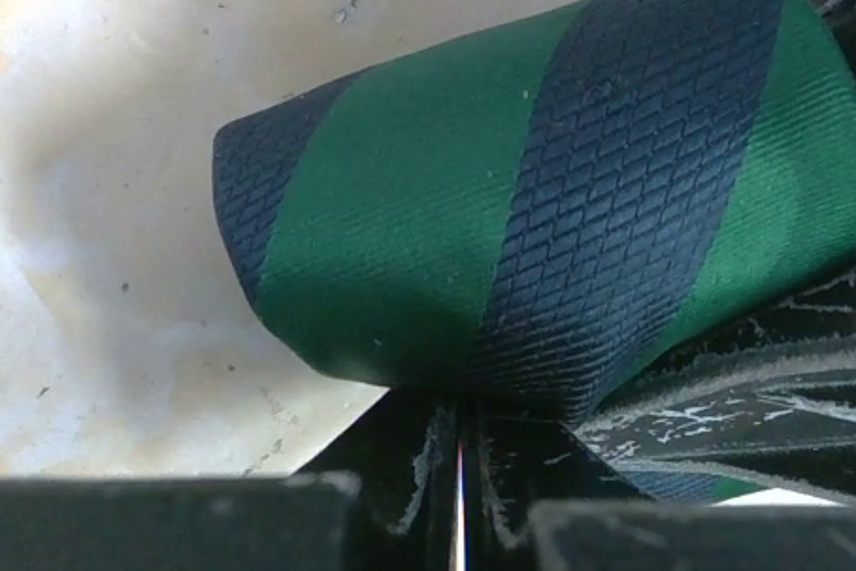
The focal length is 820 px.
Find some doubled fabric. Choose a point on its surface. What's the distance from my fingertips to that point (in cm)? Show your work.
Where the fingertips would meet: pixel (460, 341), depth ~ 14.9 cm
Doubled fabric: pixel (538, 196), depth ~ 8.2 cm
Ahead = object depth - fingertip depth = 8.2 - 14.9 = -6.7 cm
Right of the fingertips ~ 0.8 cm
Down from the fingertips ~ -2.3 cm
Total distance = sqrt(ahead**2 + right**2 + down**2) = sqrt((-6.7)**2 + 0.8**2 + (-2.3)**2) = 7.1 cm
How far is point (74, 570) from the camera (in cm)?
3.1
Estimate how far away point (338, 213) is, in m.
0.08
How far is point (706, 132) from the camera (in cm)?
8.2
